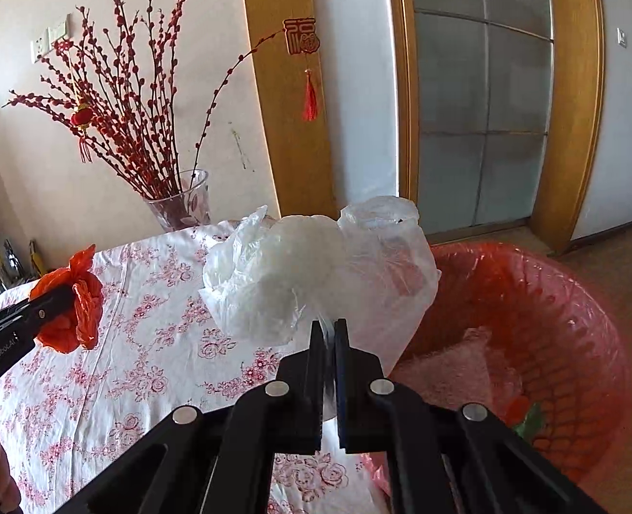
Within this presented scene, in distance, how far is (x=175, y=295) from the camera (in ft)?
1.03

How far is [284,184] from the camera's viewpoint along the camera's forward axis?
2.603 feet

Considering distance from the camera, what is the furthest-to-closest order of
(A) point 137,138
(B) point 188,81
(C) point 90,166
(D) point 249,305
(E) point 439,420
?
(C) point 90,166
(B) point 188,81
(A) point 137,138
(D) point 249,305
(E) point 439,420

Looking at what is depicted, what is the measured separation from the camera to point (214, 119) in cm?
67.6

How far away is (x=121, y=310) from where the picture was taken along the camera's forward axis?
0.30 meters

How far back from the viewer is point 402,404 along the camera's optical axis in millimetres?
69

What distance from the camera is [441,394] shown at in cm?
29.3

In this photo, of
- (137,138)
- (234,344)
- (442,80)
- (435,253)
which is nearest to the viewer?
(234,344)

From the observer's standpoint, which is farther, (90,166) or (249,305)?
(90,166)

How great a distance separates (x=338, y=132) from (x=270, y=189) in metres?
0.25

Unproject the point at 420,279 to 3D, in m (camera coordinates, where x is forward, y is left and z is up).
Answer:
(0.132, -0.048, -0.010)

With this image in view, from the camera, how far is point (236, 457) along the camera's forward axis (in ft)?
0.17

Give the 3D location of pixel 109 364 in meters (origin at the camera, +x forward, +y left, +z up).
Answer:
(0.238, 0.214, -0.110)

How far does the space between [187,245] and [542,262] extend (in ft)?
1.42

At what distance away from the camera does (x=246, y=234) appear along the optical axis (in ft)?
0.43

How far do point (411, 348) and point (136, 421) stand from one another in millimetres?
296

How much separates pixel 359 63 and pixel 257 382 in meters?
0.73

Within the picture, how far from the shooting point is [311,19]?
359 millimetres

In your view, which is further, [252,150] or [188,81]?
[252,150]

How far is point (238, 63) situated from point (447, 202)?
107.4 cm

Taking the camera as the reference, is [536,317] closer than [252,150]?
Yes

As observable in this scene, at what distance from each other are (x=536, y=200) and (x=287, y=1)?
1.52 meters

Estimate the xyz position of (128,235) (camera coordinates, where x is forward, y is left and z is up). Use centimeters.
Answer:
(83.1, 60.9, 6.6)
